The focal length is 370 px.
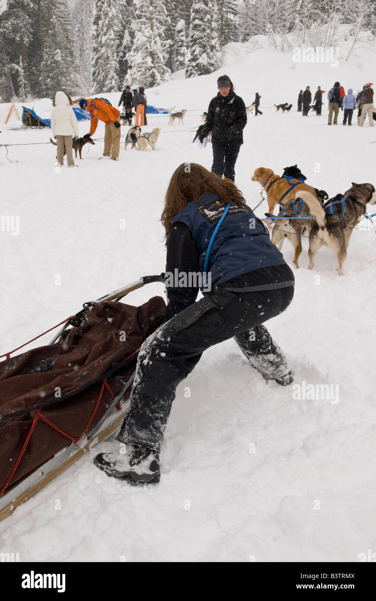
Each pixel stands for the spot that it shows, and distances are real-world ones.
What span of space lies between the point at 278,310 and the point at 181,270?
19.9 inches

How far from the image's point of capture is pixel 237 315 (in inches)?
66.8

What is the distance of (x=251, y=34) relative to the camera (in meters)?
36.6

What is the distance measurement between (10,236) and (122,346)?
3.61m

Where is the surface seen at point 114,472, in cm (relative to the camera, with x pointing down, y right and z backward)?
(83, -36, -180)

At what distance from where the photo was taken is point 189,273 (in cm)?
179

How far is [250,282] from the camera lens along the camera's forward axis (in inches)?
66.2

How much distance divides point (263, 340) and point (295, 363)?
54 centimetres

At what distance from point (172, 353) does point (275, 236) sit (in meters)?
3.29

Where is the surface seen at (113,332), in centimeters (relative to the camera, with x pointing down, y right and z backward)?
(19, -45, -225)

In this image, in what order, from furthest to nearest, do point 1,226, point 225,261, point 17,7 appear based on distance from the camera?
point 17,7 → point 1,226 → point 225,261

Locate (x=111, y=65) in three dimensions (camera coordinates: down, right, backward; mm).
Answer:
(-17820, -5787, -28281)

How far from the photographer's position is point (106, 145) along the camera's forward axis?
9.74 m

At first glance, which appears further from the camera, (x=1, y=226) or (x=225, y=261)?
(x=1, y=226)

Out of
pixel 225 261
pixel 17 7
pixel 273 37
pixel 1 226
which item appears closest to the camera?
pixel 225 261

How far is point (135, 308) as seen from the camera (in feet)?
7.98

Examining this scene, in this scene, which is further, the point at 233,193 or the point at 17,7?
the point at 17,7

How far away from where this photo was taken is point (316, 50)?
29000mm

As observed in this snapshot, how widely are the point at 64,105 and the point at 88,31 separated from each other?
44962 mm

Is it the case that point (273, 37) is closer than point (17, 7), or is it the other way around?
point (17, 7)

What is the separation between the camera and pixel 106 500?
1.71 m

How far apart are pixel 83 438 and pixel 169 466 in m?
0.46

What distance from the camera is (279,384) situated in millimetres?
2428
